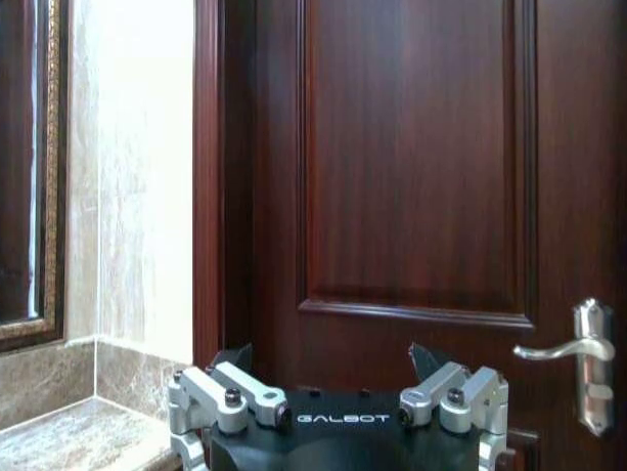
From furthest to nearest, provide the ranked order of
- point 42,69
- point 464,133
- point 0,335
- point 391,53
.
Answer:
point 42,69, point 0,335, point 391,53, point 464,133

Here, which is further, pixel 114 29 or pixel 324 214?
pixel 114 29

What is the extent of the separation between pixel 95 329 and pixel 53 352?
10.2 cm

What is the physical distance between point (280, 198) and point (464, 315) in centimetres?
40.1

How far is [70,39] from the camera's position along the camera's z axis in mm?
813

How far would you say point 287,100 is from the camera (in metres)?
0.72

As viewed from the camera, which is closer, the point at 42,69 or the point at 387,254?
the point at 387,254

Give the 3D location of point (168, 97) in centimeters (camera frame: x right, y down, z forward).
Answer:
(-35.2, -25.0, 80.5)

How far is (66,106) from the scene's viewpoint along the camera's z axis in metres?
0.80

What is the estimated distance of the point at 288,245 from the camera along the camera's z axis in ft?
2.33

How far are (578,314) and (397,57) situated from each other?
0.42 metres

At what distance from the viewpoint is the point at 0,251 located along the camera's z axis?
1286 mm

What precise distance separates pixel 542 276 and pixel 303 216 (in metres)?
0.43

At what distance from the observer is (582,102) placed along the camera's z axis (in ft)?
1.57

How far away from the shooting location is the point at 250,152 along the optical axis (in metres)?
0.74

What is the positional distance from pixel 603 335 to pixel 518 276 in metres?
0.12

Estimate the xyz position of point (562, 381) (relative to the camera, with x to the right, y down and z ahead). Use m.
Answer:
(0.371, 0.163, 0.487)

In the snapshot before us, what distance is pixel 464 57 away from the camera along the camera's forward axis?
1.828 feet

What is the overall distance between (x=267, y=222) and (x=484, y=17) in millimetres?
494

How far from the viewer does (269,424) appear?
0.12 m

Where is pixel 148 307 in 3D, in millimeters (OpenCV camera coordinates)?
(-394, 129, 789)

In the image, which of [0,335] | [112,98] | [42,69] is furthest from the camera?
[112,98]

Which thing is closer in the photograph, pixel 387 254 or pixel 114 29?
pixel 387 254
